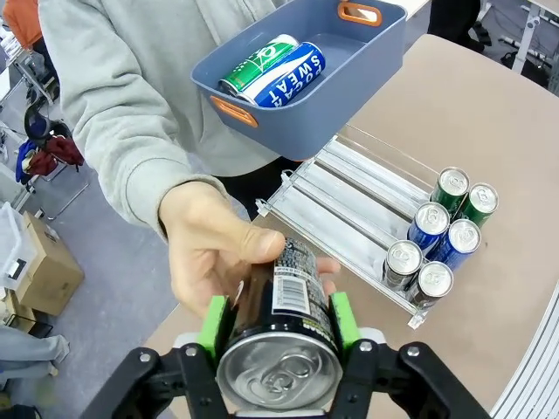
What depth does the camera see the black beverage can at pixel 282,337 at?
approximately 4.0 inches
What depth does the camera see the blue-and-white can at pixel 284,75 at?
approximately 15.1 inches
What depth does the camera see the dark blue tub at pixel 301,75 at?
approximately 15.6 inches
What depth does the camera see point 340,375 at?
approximately 4.2 inches
What depth does the camera see the green can at pixel 257,66 at?
approximately 15.5 inches
